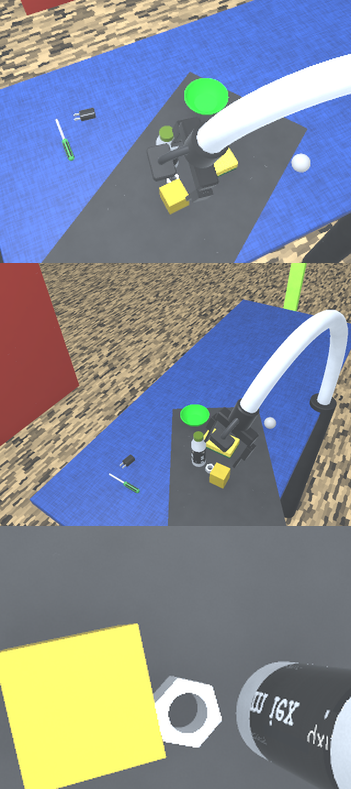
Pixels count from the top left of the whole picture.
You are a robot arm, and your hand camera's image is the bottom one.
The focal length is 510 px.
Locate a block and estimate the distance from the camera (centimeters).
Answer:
[79, 706], 16.1 centimeters

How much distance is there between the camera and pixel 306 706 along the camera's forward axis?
0.170 meters

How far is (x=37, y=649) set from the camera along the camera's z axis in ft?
0.516

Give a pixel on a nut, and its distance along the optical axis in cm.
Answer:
(201, 719), 21.2 cm

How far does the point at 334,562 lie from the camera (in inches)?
9.20

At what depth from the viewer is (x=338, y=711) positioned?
0.153m

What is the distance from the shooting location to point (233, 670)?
0.223 m

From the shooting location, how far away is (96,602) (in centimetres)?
20.6
